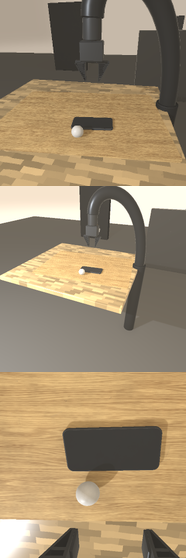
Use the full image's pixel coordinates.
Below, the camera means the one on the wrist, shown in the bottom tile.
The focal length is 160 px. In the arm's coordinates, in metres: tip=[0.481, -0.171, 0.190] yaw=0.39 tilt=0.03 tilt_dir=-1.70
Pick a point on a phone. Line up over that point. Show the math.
Phone: at (112, 448)
Spot straight below the gripper: (114, 446)
Error right in the image ≈ -0.002 m
Error up in the image ≈ -0.005 m
Image right, in the arm's axes = (cos(yaw), sin(yaw)) = (cos(0.39), sin(0.39)) = (0.925, 0.380)
Image up, in the arm's axes = (-sin(yaw), cos(yaw)) = (-0.380, 0.925)
Move = error right × image right + error up × image up = -0.002 × (0.925, 0.380) + (-0.005) × (-0.380, 0.925) = (0.000, -0.005) m
Goal = tip + move = (0.481, -0.171) + (0.000, -0.005) = (0.481, -0.176) m
Distance to move = √(0.000² + (-0.005)²) = 0.005 m
Already lined up (within 0.02 m)? 0.005 < 0.02, so yes
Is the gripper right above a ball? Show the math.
Ball: at (87, 493)
Spot straight below the gripper: (114, 446)
Error right in the image ≈ -0.039 m
Error up in the image ≈ -0.071 m
Image right, in the arm's axes = (cos(yaw), sin(yaw)) = (cos(0.39), sin(0.39)) = (0.925, 0.380)
Image up, in the arm's axes = (-sin(yaw), cos(yaw)) = (-0.380, 0.925)
Move = error right × image right + error up × image up = -0.039 × (0.925, 0.380) + (-0.071) × (-0.380, 0.925) = (-0.009, -0.080) m
Goal = tip + move = (0.481, -0.171) + (-0.009, -0.080) = (0.472, -0.251) m
Distance to move = √((-0.009)² + (-0.080)²) = 0.081 m
Lined up (within 0.02 m)? 0.081 ≥ 0.02, so no
